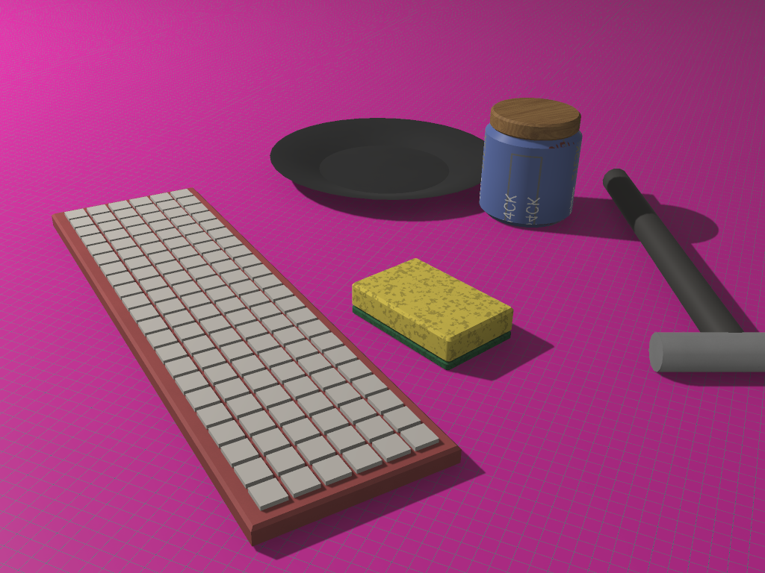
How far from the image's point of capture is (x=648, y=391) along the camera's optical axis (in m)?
0.569

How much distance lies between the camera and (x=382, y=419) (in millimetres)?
509

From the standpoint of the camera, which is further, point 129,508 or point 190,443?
point 190,443

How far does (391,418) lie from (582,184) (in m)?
0.455

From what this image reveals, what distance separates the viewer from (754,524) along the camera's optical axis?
0.464 m

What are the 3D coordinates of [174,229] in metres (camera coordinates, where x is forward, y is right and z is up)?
(0.727, -0.175, 0.048)

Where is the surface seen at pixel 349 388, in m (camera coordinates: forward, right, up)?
(0.535, -0.021, -0.063)

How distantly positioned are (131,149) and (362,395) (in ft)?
1.725

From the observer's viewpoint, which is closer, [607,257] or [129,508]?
[129,508]

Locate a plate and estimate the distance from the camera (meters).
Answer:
(381,158), 0.918 meters

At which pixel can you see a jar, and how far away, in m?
(530, 162), 0.749 m

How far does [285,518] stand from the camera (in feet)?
1.457

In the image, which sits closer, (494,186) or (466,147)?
(494,186)

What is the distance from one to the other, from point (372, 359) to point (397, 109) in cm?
55.8

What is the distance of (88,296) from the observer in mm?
660

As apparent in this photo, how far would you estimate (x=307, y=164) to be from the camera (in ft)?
2.910

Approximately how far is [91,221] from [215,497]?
350 mm

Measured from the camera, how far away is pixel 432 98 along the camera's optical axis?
1.124 meters

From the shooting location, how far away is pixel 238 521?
45.1 centimetres
